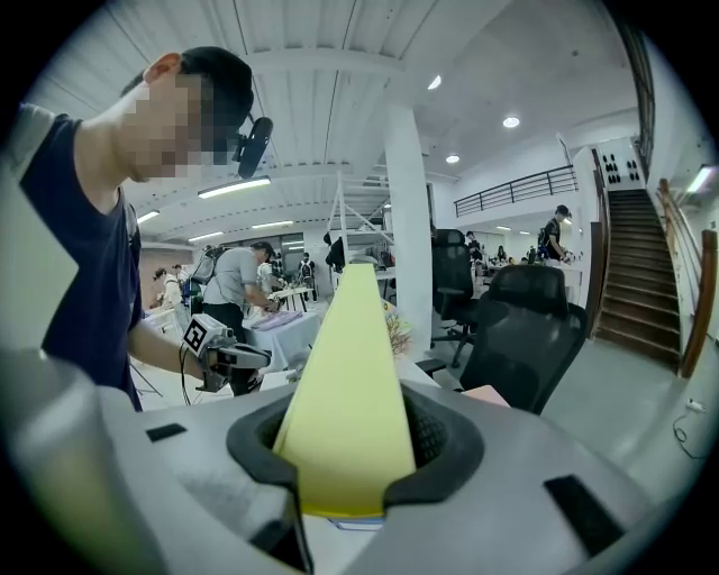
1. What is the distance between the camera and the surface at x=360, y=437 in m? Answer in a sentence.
It's roughly 0.06 m from the lens.
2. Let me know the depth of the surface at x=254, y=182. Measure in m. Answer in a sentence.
I'd estimate 2.00 m.
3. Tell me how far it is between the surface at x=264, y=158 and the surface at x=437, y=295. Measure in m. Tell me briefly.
2.92 m
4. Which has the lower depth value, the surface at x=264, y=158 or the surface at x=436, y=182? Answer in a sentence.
I'd say the surface at x=264, y=158.
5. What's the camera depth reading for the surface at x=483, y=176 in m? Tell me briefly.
4.74 m, roughly.
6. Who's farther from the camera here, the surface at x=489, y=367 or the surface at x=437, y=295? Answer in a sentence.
The surface at x=437, y=295 sits farther back.
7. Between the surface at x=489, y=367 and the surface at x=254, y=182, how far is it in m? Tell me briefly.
~3.25 m
